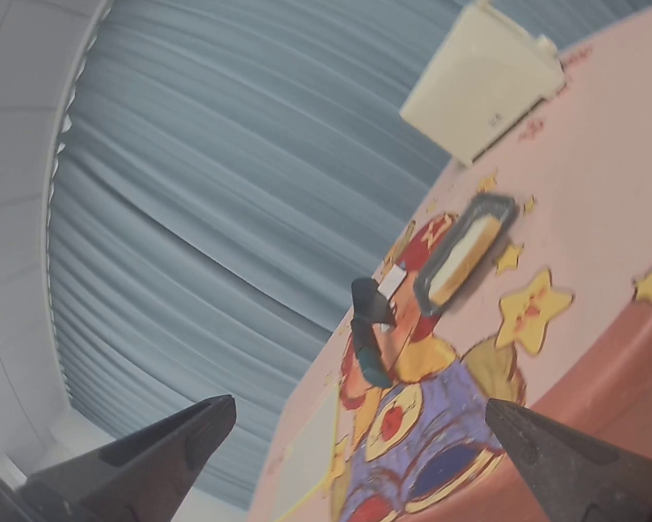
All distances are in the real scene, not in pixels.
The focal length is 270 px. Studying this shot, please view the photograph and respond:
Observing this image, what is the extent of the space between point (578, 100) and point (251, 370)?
174.3 cm

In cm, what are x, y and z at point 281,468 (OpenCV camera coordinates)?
(-9.3, 37.9, 41.6)

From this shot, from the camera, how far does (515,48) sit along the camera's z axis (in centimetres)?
22.6

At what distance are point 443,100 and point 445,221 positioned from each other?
0.182 metres

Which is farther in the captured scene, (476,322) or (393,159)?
(393,159)

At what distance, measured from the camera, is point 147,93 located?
1082mm

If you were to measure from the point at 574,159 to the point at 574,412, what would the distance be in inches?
7.90

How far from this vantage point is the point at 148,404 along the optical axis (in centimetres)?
186.1

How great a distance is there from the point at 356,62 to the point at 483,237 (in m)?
1.079

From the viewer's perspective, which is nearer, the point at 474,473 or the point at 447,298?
the point at 474,473

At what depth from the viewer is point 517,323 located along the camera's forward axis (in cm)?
14.5

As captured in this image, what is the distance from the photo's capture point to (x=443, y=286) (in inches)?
8.74

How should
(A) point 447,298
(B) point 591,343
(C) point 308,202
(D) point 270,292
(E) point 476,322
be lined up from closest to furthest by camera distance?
(B) point 591,343 < (E) point 476,322 < (A) point 447,298 < (C) point 308,202 < (D) point 270,292

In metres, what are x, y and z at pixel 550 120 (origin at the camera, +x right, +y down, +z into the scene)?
(0.247, -0.165, 0.217)

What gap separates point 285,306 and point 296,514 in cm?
109.2

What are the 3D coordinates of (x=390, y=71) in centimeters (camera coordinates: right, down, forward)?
(24.1, -77.2, 93.2)

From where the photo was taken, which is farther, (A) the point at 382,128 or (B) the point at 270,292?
(B) the point at 270,292

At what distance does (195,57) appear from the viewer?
3.300ft

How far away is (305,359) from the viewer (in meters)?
1.440

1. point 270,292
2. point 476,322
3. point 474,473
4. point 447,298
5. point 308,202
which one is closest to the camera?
point 474,473

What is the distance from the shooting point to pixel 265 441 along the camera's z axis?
70.55 inches

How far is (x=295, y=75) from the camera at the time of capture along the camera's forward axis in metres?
0.990

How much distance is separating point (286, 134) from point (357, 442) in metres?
1.115
